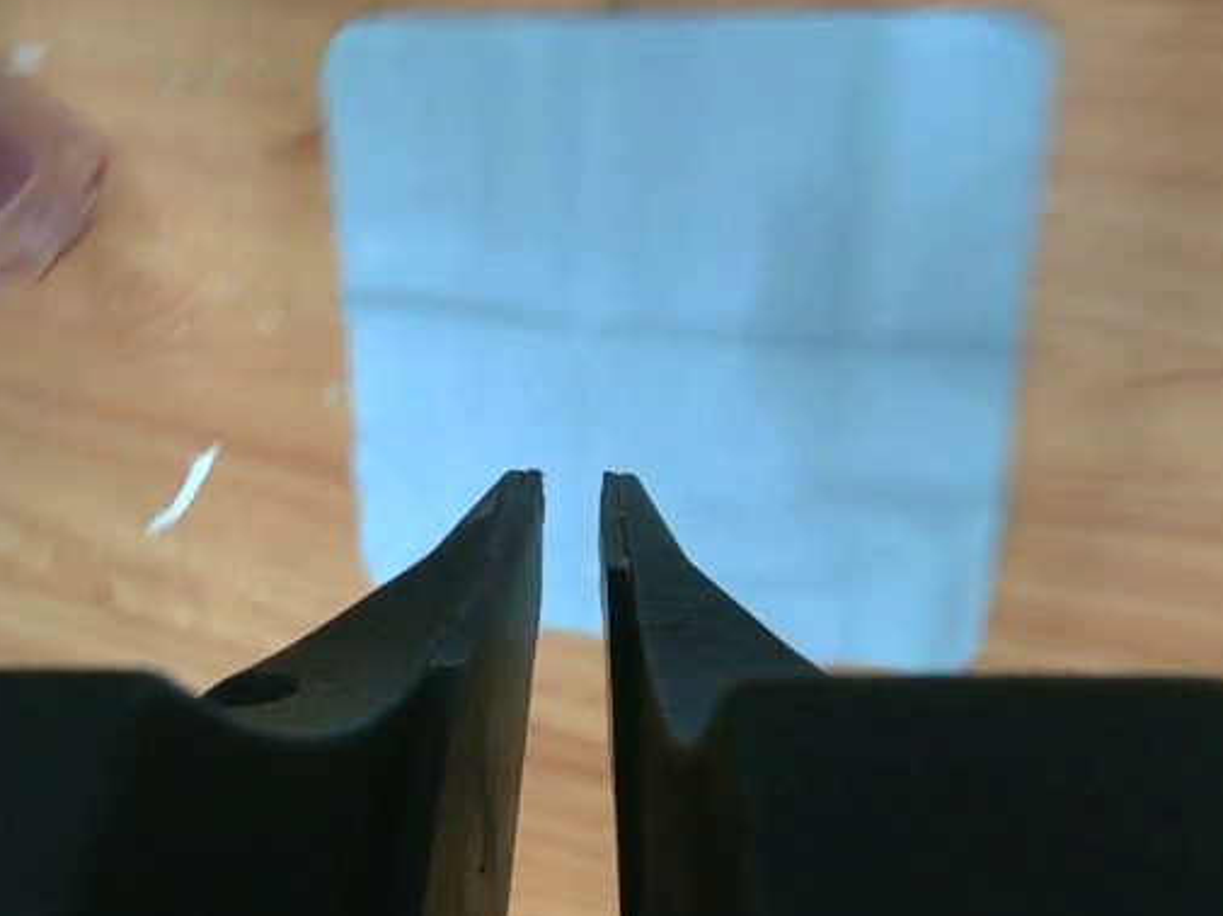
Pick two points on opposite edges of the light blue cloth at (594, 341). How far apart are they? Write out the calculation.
Physical size ≈ 13.9 cm
Edges: (349, 341), (1020, 341)
Size in the image = 1020 - 349 = 671 px
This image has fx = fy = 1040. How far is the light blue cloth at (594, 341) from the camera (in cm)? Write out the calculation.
Depth = focal length · physical size / size in the image = 1040 · 13.9 / 671 = 21.5 cm
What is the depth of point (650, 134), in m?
0.199
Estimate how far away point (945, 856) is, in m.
0.030
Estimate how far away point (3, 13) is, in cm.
22.7
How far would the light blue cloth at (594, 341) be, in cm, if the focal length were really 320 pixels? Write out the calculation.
Depth = focal length · physical size / size in the image = 320 · 13.9 / 671 = 6.6 cm
